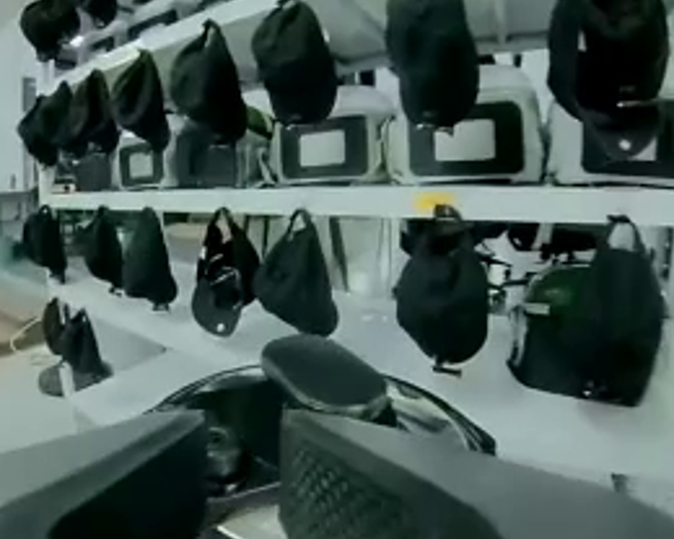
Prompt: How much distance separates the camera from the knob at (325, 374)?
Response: Close to 23.5 cm.

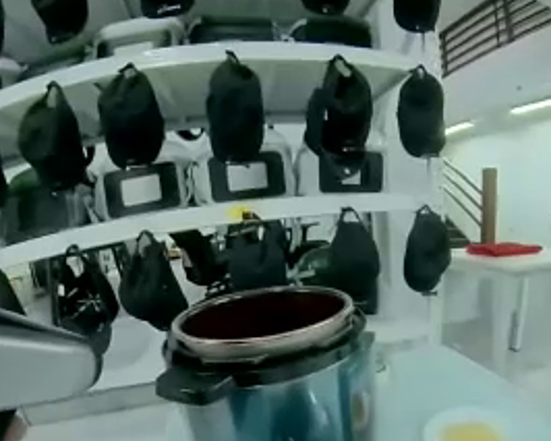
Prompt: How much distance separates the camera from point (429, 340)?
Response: Close to 91.3 cm.

